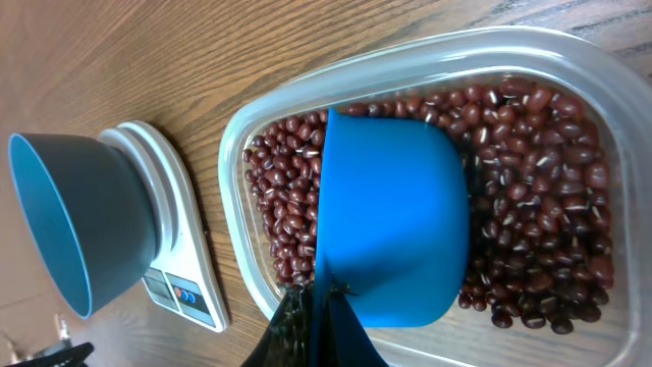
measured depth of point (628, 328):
14 cm.
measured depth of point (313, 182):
14 cm.
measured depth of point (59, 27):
42 cm.
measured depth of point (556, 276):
11 cm.
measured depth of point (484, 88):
10 cm.
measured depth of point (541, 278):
11 cm.
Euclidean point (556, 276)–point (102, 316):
78 cm.
